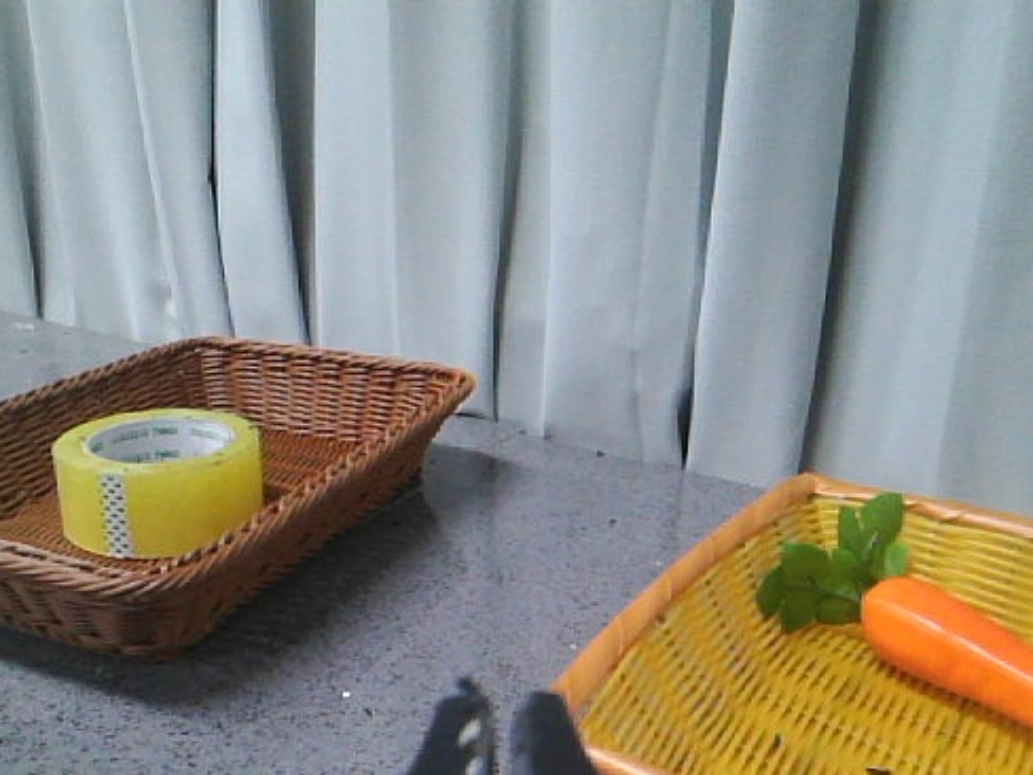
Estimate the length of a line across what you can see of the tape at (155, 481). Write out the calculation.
Actual size ≈ 10.6 cm
Opposite edges: (60, 494), (260, 472)
Size in pixels = √((260 − 60)² + (494 − 472)²) = 201 px
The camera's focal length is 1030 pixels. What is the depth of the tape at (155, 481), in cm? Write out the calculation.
Distance from the camera = focal length × actual size ÷ size in pixels = 1030 × 10.6 ÷ 201 = 54.3 cm
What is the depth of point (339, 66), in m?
0.78
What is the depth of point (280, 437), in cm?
74.4
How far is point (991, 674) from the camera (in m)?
0.43
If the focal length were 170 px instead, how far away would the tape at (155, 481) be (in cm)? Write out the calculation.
Distance from the camera = focal length × actual size ÷ size in pixels = 170 × 10.6 ÷ 201 = 9.0 cm
